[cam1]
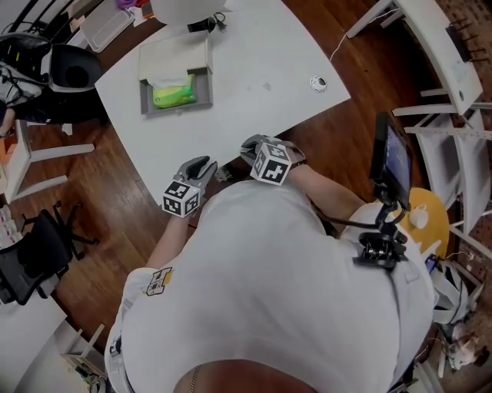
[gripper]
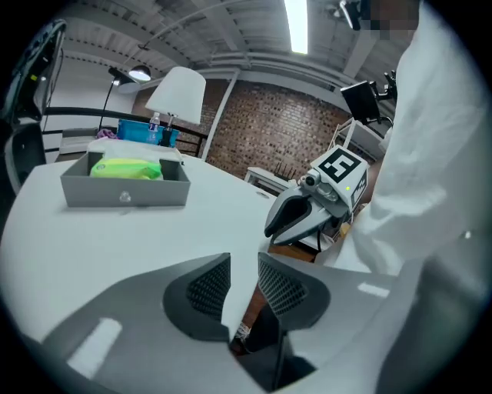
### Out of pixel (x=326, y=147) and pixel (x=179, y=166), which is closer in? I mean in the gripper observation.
pixel (x=179, y=166)

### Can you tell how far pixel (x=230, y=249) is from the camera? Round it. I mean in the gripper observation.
approximately 0.18 meters

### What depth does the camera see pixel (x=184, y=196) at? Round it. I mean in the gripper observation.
approximately 0.23 meters

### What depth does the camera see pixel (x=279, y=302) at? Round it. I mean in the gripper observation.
approximately 0.07 meters

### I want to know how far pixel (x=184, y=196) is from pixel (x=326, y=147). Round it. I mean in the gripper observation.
approximately 2.30 meters

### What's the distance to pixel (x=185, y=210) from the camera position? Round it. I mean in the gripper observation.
approximately 0.22 meters

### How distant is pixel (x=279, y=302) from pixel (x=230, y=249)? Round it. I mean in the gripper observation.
approximately 0.12 meters

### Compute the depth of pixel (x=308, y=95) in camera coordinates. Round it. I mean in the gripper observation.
approximately 1.59 meters

